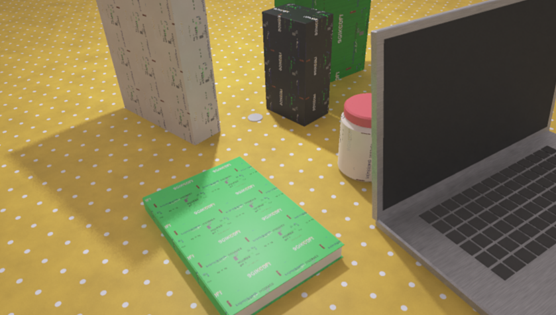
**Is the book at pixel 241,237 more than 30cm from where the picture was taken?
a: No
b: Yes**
b

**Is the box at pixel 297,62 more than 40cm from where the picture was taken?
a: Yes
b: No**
a

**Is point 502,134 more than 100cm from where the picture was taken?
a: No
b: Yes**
a

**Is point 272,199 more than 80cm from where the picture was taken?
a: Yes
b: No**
b

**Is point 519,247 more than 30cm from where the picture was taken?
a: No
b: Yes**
b

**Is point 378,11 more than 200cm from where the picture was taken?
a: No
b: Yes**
a

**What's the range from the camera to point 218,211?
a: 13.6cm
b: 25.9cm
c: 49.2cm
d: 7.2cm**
c

